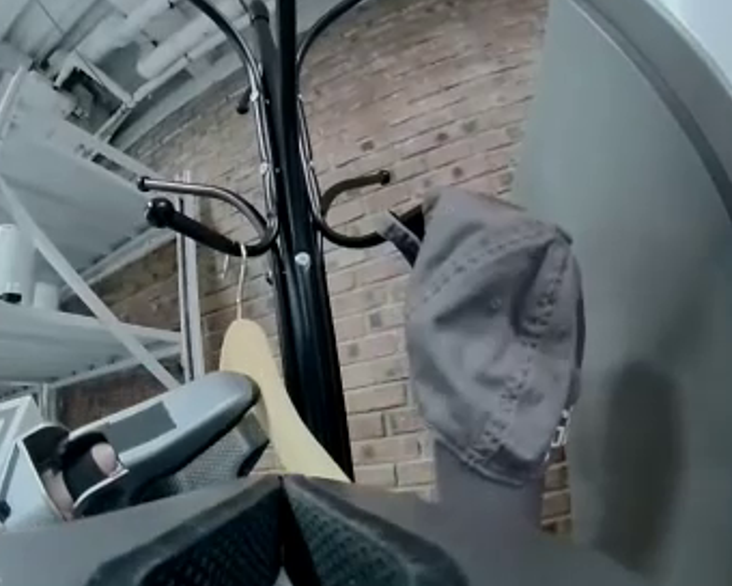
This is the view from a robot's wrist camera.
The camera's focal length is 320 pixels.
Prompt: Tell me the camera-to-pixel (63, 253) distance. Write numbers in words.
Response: Eighty-nine centimetres.

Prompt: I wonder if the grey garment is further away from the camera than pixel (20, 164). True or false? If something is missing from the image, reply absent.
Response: False.

